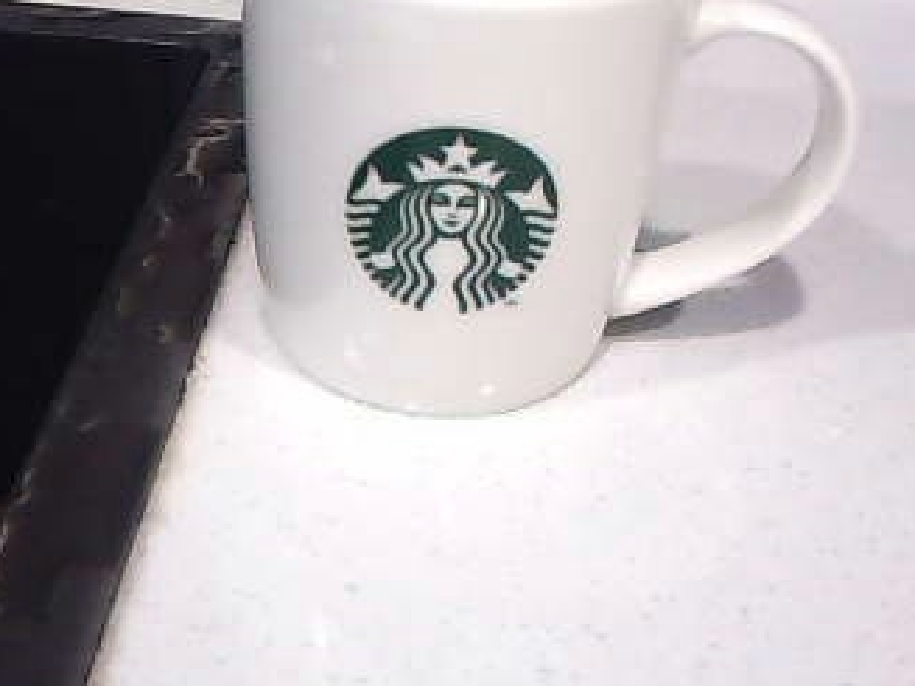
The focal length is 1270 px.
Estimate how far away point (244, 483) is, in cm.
24.5
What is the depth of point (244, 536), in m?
0.232
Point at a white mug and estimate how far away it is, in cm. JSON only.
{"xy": [471, 32], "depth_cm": 21.1}
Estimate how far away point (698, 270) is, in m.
0.276
